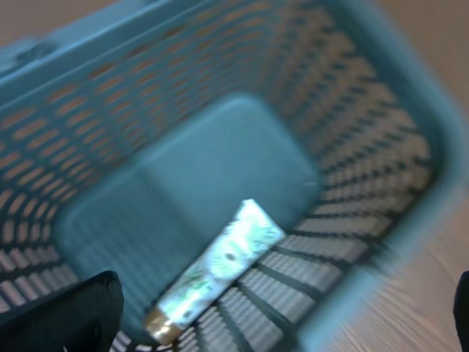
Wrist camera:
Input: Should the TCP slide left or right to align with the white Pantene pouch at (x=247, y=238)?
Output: Left
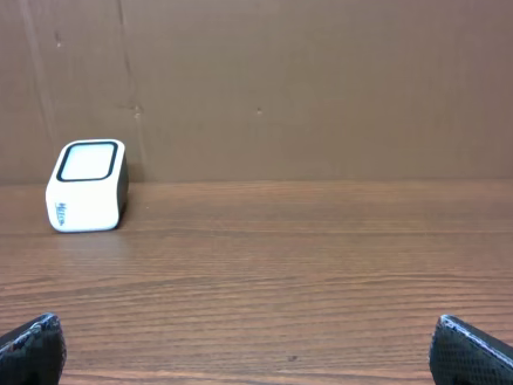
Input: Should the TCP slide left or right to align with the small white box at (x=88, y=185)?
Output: Left
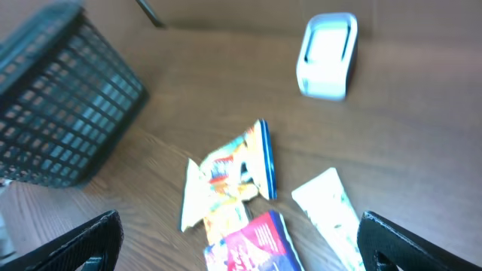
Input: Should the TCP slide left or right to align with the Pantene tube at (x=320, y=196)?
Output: Right
